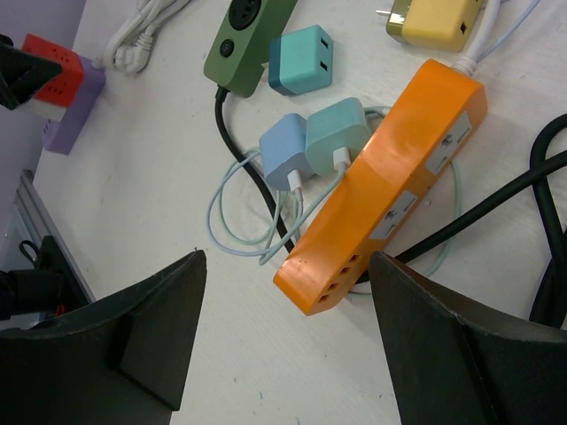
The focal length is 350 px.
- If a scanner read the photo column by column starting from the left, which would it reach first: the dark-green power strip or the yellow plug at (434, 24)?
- The dark-green power strip
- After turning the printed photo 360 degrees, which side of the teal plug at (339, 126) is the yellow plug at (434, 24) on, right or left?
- Right
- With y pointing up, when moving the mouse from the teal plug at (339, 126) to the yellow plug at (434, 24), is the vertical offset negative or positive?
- Positive
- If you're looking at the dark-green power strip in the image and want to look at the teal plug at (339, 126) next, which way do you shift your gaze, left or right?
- Right
